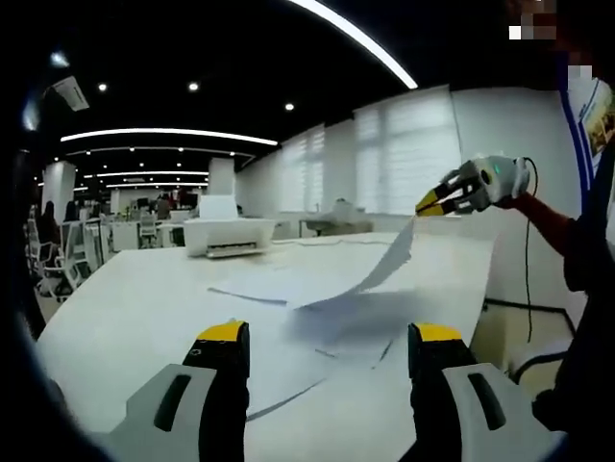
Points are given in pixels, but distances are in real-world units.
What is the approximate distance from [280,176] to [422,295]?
4618mm

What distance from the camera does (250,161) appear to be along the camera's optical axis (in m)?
5.622

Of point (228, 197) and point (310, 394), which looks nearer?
point (310, 394)

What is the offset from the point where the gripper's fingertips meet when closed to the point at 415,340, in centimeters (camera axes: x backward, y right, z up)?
(3.8, 4.9, -0.5)

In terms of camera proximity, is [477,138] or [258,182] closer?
[477,138]

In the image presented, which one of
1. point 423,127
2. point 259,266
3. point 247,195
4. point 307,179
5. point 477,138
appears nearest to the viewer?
point 259,266

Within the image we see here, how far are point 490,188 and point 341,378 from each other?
32.0cm

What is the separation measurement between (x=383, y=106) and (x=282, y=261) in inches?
115.36

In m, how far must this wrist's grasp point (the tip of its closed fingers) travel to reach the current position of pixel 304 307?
0.269

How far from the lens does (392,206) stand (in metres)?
2.652

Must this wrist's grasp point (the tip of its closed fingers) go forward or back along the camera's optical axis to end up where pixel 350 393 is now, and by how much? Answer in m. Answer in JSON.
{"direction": "forward", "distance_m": 0.038}

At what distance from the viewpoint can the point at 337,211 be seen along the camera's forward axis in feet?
9.077

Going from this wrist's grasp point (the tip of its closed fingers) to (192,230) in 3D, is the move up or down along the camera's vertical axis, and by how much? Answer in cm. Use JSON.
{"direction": "up", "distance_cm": 5.4}

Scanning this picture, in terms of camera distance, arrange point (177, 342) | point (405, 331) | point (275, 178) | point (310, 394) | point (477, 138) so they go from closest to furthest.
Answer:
1. point (310, 394)
2. point (177, 342)
3. point (405, 331)
4. point (477, 138)
5. point (275, 178)

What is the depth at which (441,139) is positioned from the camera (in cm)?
203.5

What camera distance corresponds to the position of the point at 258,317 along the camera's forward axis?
12.67 inches

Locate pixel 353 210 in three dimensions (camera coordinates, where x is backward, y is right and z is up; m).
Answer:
(-2.626, 0.362, 0.275)

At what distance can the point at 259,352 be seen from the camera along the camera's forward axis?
0.224 metres

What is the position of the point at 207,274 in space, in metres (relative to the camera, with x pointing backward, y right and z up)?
(-0.518, -0.348, -0.127)

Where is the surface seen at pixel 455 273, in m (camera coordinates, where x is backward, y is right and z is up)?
(-0.564, 0.432, -0.140)

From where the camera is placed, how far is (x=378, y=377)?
184 mm

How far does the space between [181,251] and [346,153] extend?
2.951 meters

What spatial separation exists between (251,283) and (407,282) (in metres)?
0.418

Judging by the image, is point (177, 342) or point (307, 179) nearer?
point (177, 342)

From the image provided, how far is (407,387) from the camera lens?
0.160 metres

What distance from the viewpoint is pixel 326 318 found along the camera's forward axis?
33.5 cm

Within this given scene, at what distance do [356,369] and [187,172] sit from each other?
6318 mm
